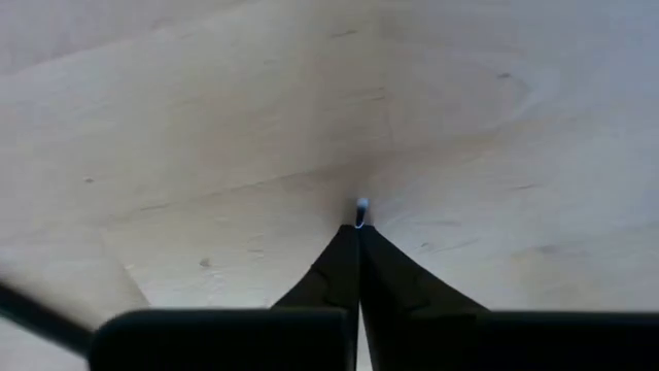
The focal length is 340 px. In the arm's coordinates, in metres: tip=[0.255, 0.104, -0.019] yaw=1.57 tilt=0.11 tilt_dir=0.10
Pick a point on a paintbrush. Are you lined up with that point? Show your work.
Paintbrush: pixel (361, 214)
Spot straight below the gripper: (360, 239)
Offset right in the picture ≈ 0.000 m
Offset up in the picture ≈ 0.011 m
Picture right, in the arm's axes = (cos(yaw), sin(yaw)) = (cos(1.57), sin(1.57)) = (0.001, 1.000)
Picture up, in the arm's axes = (-sin(yaw), cos(yaw)) = (-1.000, 0.001)
Move = offset right × picture right + offset up × picture up = 0.000 × (0.001, 1.000) + 0.011 × (-1.000, 0.001) = (-0.011, 0.000) m
New position = tip + move = (0.255, 0.104) + (-0.011, 0.000) = (0.244, 0.104) m
Distance to move = √((-0.011)² + 0.000²) = 0.011 m
Lined up (within 0.02 m)? 0.011 < 0.02, so yes
